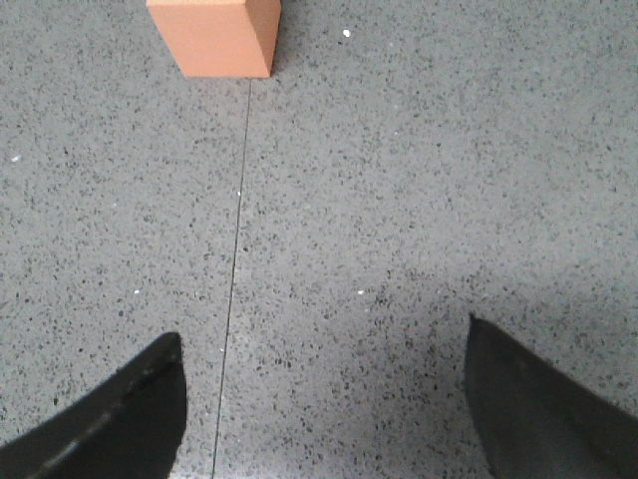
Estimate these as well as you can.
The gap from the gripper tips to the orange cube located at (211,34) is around 248 millimetres.
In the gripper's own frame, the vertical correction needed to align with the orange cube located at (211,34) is 76 millimetres up.
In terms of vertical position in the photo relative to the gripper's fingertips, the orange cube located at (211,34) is further up.
